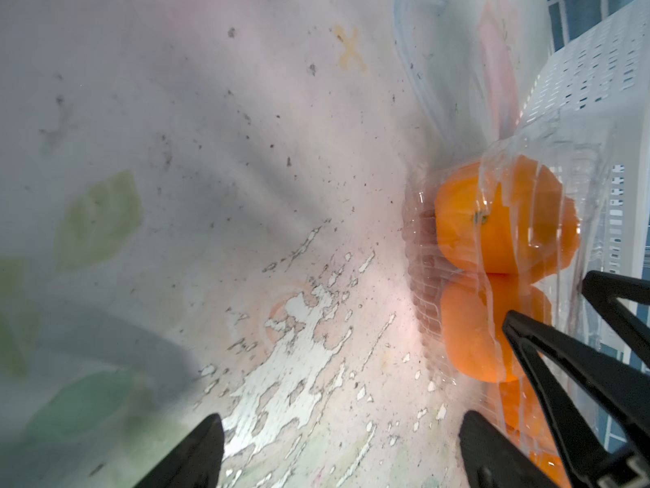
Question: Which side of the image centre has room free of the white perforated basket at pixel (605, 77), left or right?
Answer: Left

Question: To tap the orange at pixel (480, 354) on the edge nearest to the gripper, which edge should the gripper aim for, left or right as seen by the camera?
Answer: Left

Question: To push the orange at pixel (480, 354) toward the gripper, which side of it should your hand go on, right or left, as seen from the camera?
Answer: Right

